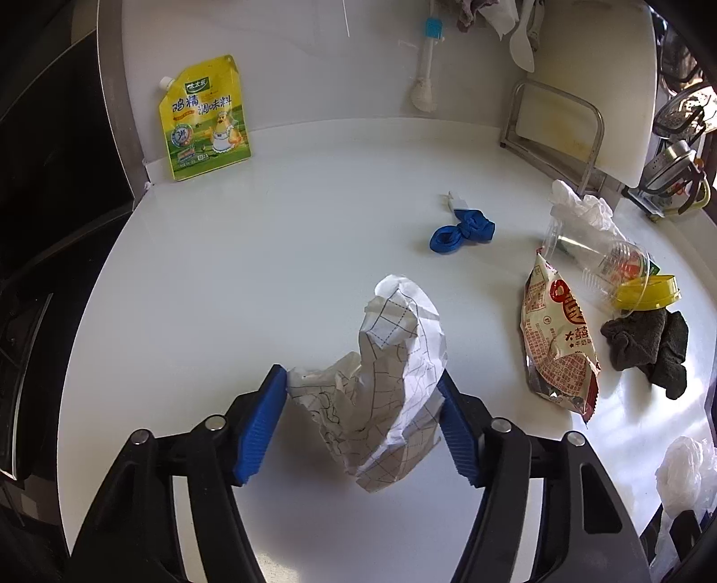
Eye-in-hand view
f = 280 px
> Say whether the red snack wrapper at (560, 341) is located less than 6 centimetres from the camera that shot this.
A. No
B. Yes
A.
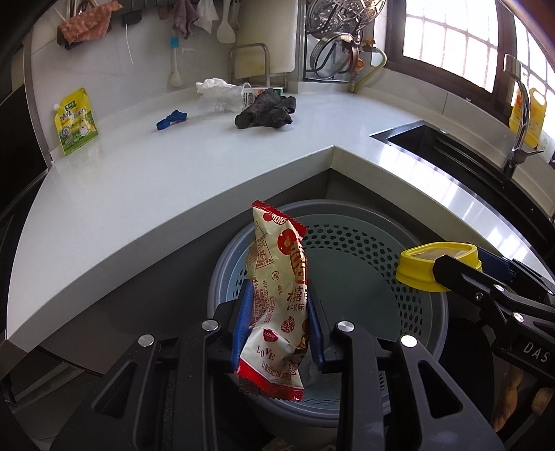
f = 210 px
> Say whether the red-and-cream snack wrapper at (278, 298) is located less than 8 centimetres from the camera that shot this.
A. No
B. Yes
A.
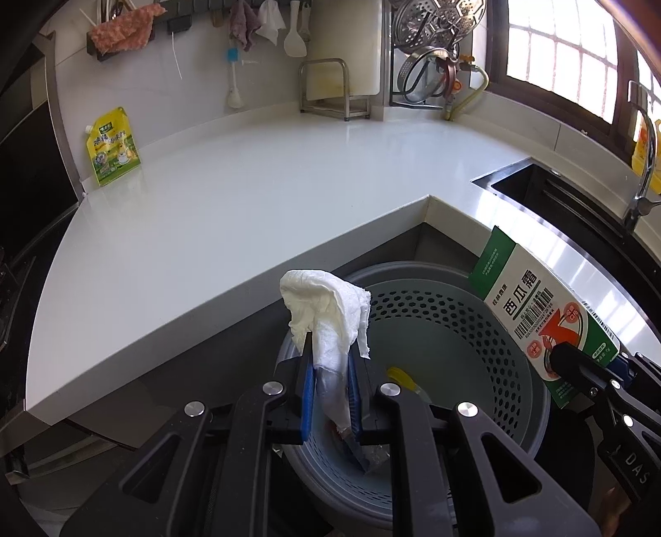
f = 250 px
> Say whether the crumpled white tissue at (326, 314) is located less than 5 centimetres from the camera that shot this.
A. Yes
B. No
B.
